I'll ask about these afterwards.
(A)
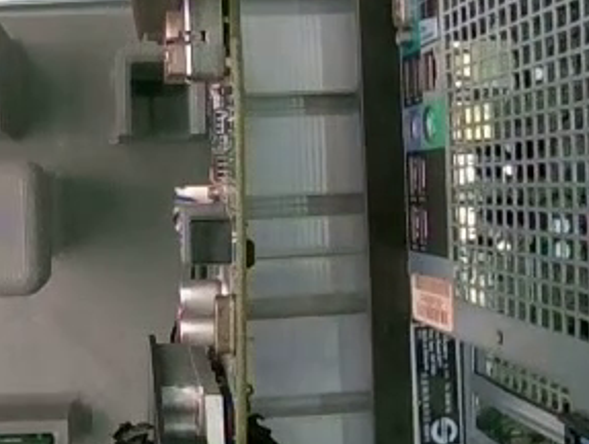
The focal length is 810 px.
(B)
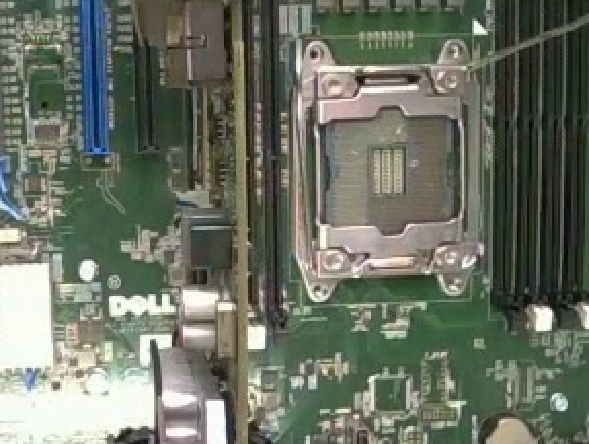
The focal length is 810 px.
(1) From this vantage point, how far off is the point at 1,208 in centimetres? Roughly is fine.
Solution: 30
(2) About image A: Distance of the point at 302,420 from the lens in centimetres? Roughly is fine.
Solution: 33
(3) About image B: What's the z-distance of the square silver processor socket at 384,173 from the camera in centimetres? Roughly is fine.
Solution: 33
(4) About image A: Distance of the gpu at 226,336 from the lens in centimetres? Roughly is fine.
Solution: 15
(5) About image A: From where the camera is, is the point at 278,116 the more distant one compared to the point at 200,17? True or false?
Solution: true
